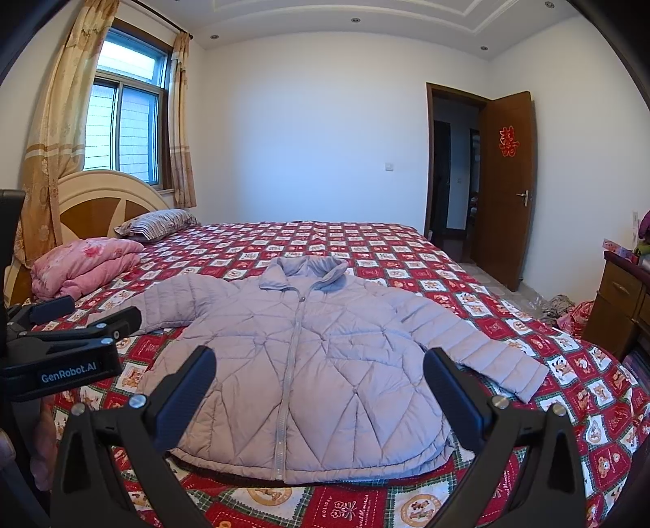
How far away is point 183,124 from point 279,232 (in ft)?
5.017

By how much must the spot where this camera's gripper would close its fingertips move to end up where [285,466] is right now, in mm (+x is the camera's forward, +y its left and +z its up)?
(114, 40, -198)

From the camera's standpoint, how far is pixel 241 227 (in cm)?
160.2

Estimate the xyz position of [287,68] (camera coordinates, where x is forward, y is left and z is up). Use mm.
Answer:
(1866, 306, 2143)

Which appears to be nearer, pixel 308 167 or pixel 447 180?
pixel 308 167

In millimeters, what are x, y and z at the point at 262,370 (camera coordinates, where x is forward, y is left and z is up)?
(381, 90, -152)

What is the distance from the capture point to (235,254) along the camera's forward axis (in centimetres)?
103.4

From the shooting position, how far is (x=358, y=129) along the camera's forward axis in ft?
7.023

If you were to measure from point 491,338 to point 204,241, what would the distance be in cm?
134.7

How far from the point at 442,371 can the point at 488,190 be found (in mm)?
2997

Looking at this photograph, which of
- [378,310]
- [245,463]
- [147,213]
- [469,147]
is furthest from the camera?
[469,147]

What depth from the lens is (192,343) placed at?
1.417 feet

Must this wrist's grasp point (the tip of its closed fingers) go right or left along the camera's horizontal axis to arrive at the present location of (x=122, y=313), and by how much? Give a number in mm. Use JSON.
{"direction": "left", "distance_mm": 131}

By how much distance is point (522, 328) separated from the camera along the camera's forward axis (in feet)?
1.521

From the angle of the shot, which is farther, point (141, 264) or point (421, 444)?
point (141, 264)

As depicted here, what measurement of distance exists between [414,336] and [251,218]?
2327mm

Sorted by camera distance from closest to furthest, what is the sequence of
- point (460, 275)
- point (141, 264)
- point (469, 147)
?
point (460, 275) → point (141, 264) → point (469, 147)

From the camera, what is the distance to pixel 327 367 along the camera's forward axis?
38.1cm

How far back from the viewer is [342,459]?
0.248m

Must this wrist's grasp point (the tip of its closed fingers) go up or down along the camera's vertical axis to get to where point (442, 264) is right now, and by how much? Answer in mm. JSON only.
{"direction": "up", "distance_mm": 89}

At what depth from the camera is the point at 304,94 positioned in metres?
1.998

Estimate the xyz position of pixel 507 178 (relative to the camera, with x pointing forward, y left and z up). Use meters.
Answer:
(1.818, -1.912, 0.996)

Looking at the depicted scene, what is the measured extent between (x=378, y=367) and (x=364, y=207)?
2281 mm

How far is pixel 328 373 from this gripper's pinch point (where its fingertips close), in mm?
264

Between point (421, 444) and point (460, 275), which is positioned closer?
point (421, 444)

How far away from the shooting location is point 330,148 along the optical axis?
2229 millimetres

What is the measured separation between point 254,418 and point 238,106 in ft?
8.859
